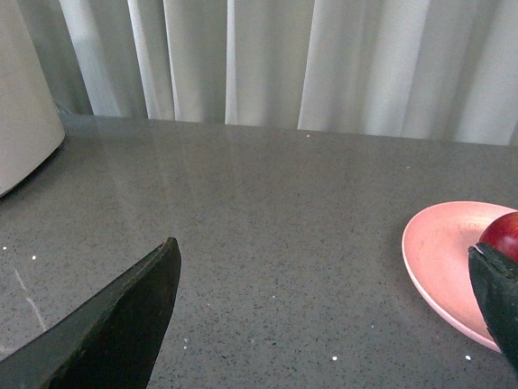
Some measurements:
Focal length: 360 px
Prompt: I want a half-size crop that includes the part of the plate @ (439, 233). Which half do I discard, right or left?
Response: left

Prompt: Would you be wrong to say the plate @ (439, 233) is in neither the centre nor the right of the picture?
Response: yes

